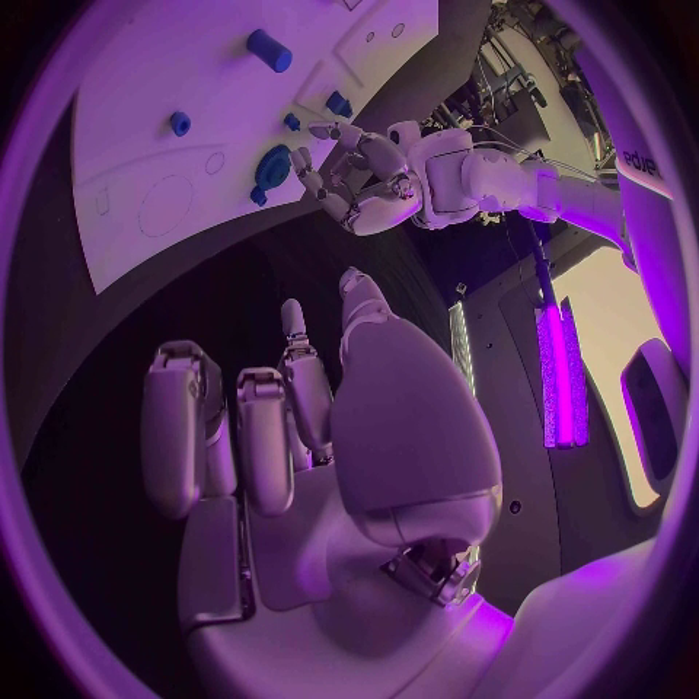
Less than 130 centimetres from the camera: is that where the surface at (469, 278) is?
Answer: no
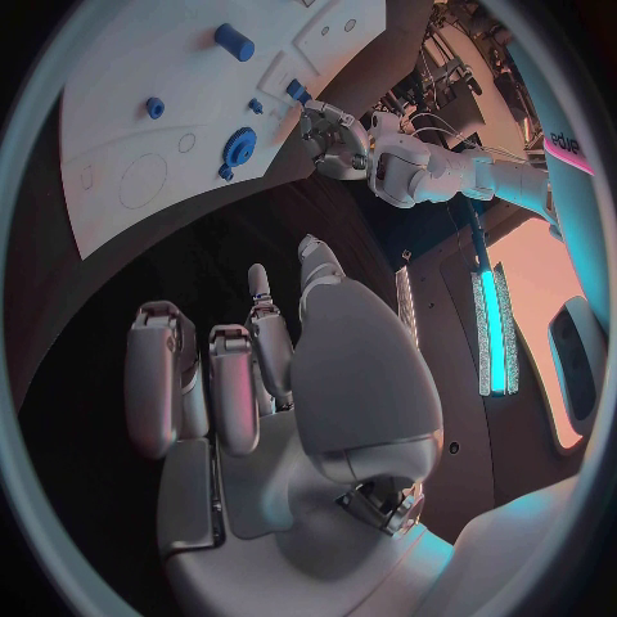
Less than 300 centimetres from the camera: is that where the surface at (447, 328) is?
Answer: yes
